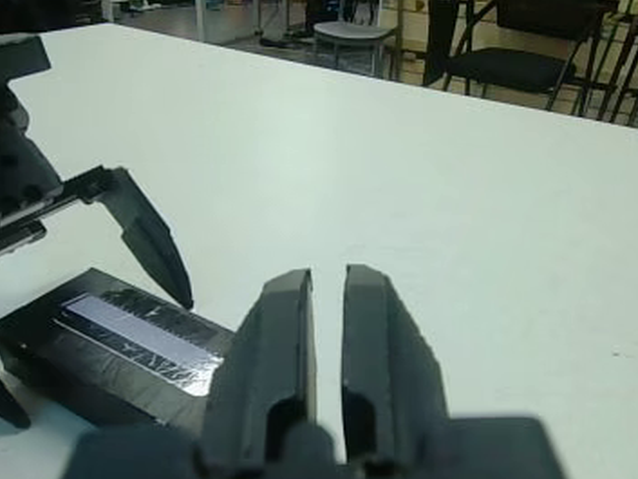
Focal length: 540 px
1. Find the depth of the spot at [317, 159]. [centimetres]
47.2 cm
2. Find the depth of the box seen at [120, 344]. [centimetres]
22.2 cm
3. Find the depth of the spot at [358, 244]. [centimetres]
35.0 cm
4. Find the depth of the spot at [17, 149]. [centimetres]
22.2 cm
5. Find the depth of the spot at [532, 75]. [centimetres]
227.8 cm
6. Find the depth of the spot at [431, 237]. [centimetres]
36.1 cm
